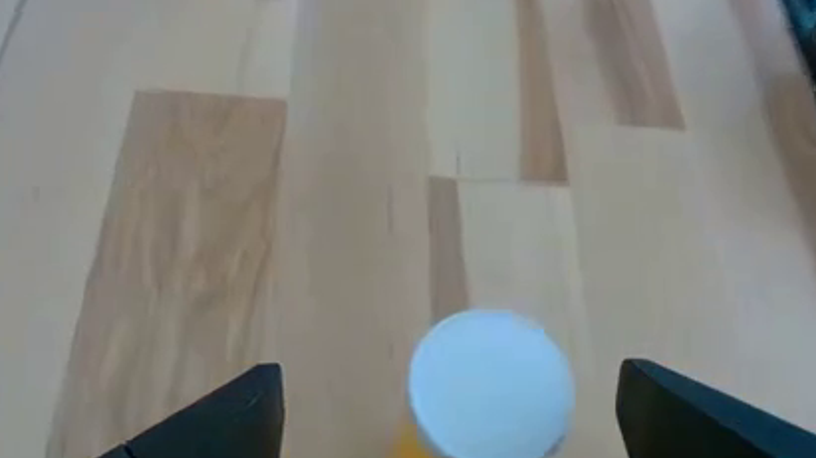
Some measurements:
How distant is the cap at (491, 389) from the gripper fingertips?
Roughly 1.2 cm.
